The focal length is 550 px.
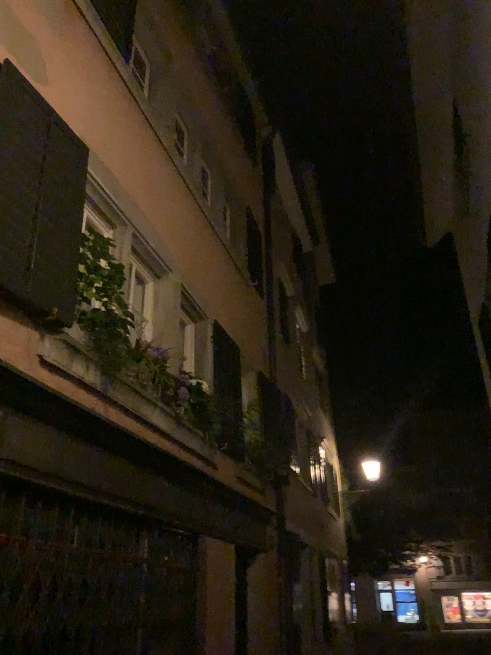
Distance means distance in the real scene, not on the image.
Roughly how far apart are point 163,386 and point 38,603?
1790 mm

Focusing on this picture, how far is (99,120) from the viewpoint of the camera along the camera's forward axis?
4145 mm

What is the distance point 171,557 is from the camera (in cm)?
421

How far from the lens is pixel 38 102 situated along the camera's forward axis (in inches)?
128

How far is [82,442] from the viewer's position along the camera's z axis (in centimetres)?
313

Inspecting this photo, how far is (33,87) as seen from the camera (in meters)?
3.26

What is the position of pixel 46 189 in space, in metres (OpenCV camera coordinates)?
(-1.13, -0.75, 3.13)

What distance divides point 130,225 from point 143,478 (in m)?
2.05

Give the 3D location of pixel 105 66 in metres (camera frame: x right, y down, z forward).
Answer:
(-1.17, -2.13, 4.59)

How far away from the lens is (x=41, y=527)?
2963mm

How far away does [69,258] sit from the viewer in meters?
3.19

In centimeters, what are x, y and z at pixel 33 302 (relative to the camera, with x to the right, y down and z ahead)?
(-110, -10, 286)

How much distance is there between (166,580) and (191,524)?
554 mm

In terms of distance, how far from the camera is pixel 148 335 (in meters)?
5.00

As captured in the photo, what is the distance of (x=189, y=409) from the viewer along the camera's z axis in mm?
4566
